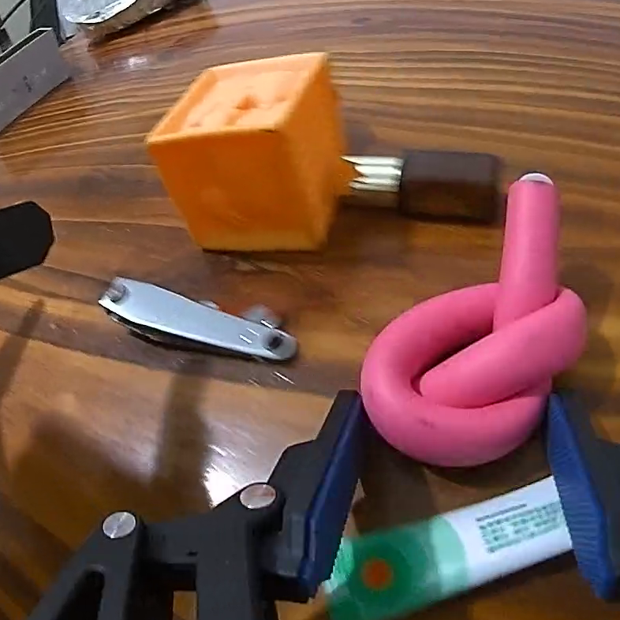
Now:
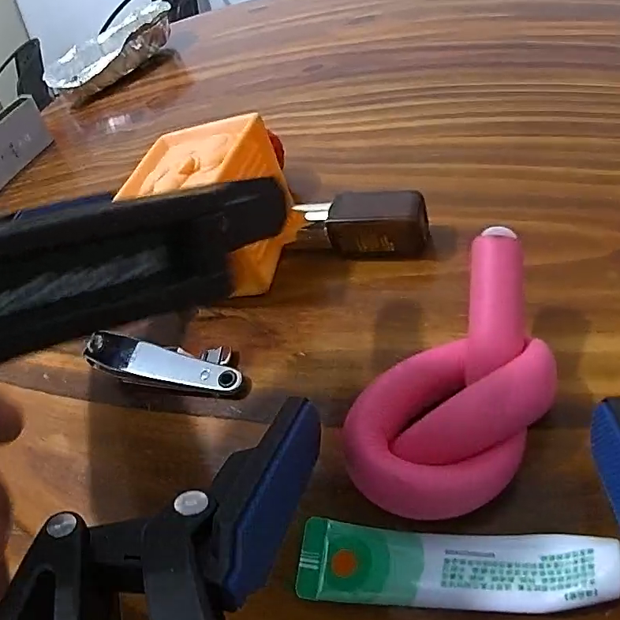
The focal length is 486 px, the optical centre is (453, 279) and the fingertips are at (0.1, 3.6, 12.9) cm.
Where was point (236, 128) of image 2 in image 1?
[298, 66]
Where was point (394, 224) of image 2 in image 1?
[475, 188]
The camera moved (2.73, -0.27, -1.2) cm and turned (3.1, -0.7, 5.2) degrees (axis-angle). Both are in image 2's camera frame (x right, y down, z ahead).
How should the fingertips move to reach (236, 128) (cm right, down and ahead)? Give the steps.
Match in image 1: (298, 66)
Lens distortion: too large to triangulate
Depth: about 17.2 cm
Right of the camera: about -8.6 cm
Down from the camera: about -6.0 cm
Offset = (right, down, depth) - fingertips = (-8.6, -6.0, 17.2) - (0.1, 3.6, 12.9) = (-8.7, -9.6, 4.3) cm
Between the fingers? no
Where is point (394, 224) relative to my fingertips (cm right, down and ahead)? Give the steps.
Match in image 1: (475, 188)
Lens distortion: small
Corrected for the turn = (475, 188) rotated by (-3.1, 0.7, -5.2) degrees = (474, 213)
Shift in x = 474 - 394 = 80 px
Pixels from centre = 474 - 453 = 21 px
Depth = (focal length * move right - pixels from centre * move ahead) / shift = (486 * 2.73 - 21 * (-1.2)) / 80 = (1326.78 - (-25.2)) / 80 = 1351.98 / 80 = 16.9 cm
Right of the camera = (x - centre x) * depth / focal length = (394 - 453) * 16.9 / 486 = -2.1 cm
Down from the camera = (y - centre y) * depth / focal length = (224 - 279) * 16.9 / 486 = -1.9 cm
Offset = (right, down, depth) - fingertips = (-2.1, -1.9, 16.9) - (0.1, 3.6, 12.9) = (-2.2, -5.5, 4.0) cm
Between the fingers? no
